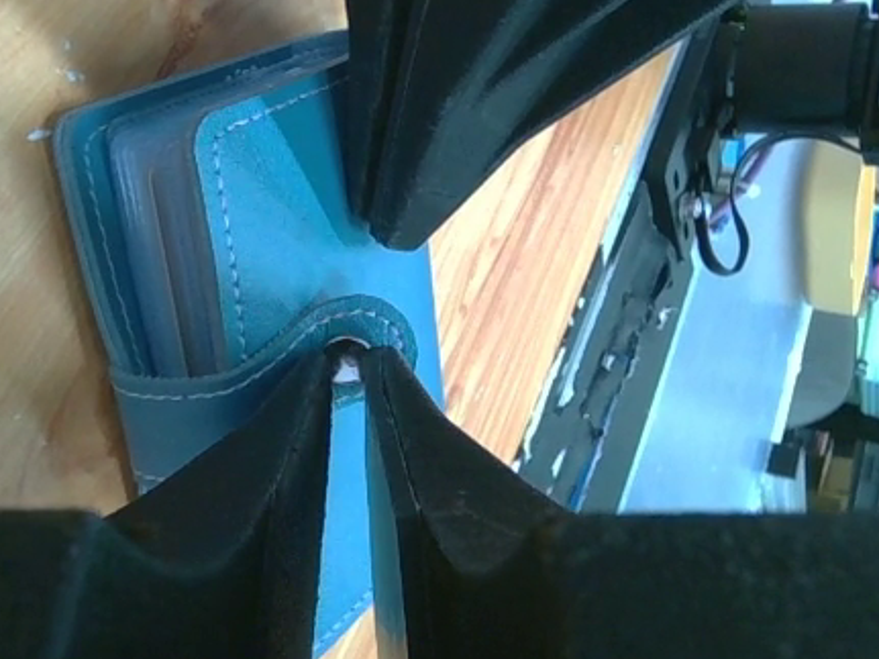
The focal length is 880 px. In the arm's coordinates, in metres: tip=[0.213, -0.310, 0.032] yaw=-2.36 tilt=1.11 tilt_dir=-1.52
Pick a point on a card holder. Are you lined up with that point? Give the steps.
Card holder: pixel (239, 272)
Going straight down, the gripper lands at: (331, 349)
Error right in the picture ≈ -0.020 m
Error up in the picture ≈ 0.015 m
Picture right, in the arm's axes = (cos(yaw), sin(yaw)) = (cos(-2.36), sin(-2.36)) = (-0.710, -0.704)
Picture up, in the arm's axes = (-sin(yaw), cos(yaw)) = (0.704, -0.710)
Move = error right × picture right + error up × picture up = -0.020 × (-0.710, -0.704) + 0.015 × (0.704, -0.710) = (0.025, 0.003) m
Target = tip + move = (0.213, -0.310) + (0.025, 0.003) = (0.238, -0.307) m
Length of the move = √(0.025² + 0.003²) = 0.025 m
Lined up (within 0.02 m)? 0.025 ≥ 0.02, so no
